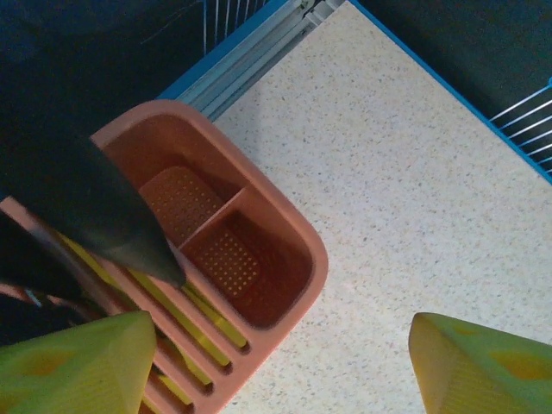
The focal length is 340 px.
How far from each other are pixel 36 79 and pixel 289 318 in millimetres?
244

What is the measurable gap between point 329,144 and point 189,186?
8.50 inches

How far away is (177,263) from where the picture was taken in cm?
14.4

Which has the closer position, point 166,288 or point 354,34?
point 166,288

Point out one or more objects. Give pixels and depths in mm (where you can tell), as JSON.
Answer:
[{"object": "dark handle", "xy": [87, 198]}, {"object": "pinkish slotted holder", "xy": [304, 237], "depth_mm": 167}]

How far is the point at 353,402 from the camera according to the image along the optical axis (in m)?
0.350

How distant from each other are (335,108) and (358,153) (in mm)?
63

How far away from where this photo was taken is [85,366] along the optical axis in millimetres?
63

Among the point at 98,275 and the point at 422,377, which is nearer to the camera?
the point at 422,377

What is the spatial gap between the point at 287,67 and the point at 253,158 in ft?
0.423

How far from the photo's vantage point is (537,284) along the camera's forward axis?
1.391ft

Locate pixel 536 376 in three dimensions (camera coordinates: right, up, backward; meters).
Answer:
(0.050, -0.033, -0.064)

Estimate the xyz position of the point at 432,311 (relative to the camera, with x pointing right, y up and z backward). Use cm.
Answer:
(18.2, -12.3, -38.8)

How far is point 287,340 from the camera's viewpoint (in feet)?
1.150

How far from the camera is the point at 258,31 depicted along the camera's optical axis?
0.436 m

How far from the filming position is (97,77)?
0.287 metres

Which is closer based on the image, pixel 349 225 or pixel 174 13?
pixel 174 13

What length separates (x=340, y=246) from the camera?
0.383 m
